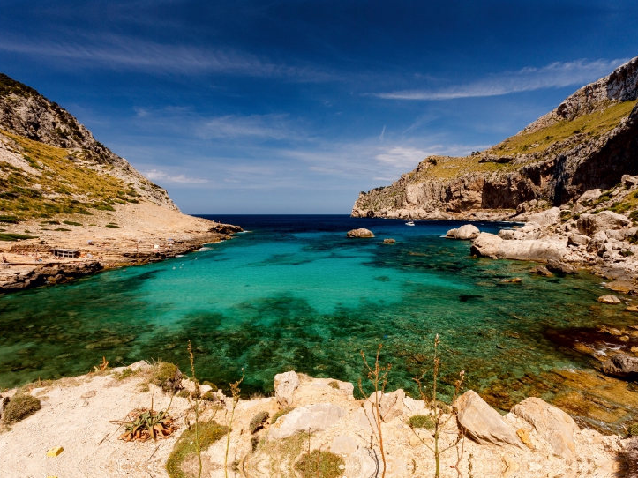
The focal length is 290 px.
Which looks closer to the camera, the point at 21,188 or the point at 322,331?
the point at 322,331

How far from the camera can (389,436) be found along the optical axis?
23.7 ft

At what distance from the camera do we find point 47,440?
732 cm

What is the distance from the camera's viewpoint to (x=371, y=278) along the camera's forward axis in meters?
32.0

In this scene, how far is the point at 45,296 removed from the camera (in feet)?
75.9

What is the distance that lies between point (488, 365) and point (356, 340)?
6.38 meters

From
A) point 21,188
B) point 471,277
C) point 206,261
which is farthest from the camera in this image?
point 21,188

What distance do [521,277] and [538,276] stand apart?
177cm

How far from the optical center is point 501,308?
2100cm

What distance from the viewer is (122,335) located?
16307 millimetres

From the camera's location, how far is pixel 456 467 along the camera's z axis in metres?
6.07

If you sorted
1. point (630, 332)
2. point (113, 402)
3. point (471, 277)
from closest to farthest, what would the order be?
1. point (113, 402)
2. point (630, 332)
3. point (471, 277)

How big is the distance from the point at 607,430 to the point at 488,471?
5679mm

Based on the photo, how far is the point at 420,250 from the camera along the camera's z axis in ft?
172

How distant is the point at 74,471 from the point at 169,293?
67.5ft

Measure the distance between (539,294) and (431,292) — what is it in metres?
8.41

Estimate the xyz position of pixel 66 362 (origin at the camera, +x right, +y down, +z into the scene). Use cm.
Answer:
(-1139, 561, 1297)

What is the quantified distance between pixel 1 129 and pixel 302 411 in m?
103

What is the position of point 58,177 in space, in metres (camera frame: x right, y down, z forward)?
(-57.44, -13.47, 63.43)

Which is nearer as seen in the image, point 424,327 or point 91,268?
point 424,327

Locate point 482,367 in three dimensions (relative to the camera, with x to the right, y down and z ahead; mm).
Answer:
(7320, 5769, 12903)

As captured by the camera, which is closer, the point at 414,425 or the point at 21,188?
the point at 414,425

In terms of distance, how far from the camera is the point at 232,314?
67.2 feet
